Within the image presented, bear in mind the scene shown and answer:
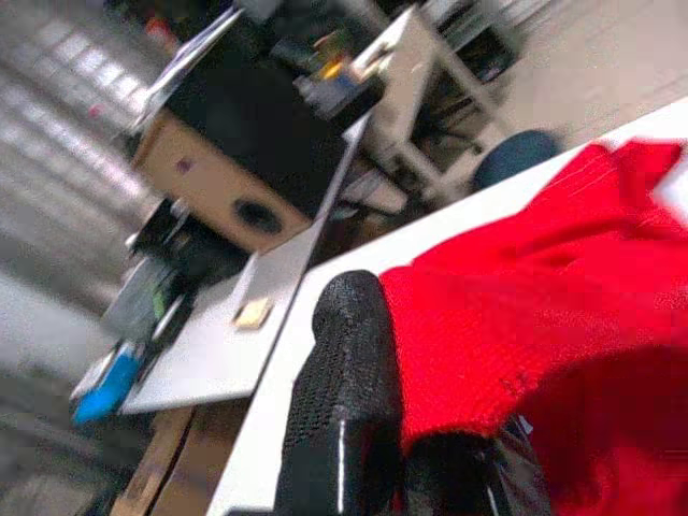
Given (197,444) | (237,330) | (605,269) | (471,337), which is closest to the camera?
(471,337)

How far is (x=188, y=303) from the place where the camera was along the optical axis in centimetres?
117.2

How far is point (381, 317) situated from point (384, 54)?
46.29 inches

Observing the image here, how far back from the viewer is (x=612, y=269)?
24.2 centimetres

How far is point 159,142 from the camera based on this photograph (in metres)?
0.777

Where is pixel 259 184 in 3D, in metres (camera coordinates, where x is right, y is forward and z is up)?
(-0.159, 0.782, 0.133)

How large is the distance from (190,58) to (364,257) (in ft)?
1.590

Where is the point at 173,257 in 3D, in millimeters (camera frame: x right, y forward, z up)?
(-430, 1069, 2)

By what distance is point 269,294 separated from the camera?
2.656ft

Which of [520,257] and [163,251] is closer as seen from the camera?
[520,257]

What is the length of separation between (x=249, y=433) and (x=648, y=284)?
500 millimetres

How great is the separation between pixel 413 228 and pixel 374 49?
32.02 inches

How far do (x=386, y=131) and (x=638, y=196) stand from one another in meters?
0.768

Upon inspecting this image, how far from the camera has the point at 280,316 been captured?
0.715m

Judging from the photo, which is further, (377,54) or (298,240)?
(377,54)

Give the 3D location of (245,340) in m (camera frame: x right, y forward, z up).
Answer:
(-0.181, 0.770, -0.146)

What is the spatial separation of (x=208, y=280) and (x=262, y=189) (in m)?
0.424

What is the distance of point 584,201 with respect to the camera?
301 mm

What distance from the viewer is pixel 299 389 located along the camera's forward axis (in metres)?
0.063

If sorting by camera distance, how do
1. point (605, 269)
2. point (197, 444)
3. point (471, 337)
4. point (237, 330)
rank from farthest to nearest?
1. point (197, 444)
2. point (237, 330)
3. point (605, 269)
4. point (471, 337)

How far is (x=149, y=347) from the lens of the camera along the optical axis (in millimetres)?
1166

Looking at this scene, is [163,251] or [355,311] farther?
[163,251]

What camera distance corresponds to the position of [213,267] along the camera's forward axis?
3.400 ft
